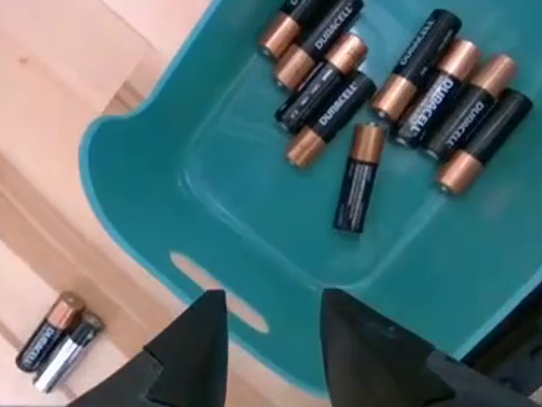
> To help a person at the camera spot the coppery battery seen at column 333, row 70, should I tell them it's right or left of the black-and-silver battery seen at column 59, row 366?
right
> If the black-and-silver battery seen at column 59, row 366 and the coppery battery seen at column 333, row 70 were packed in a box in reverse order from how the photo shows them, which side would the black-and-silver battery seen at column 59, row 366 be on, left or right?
right
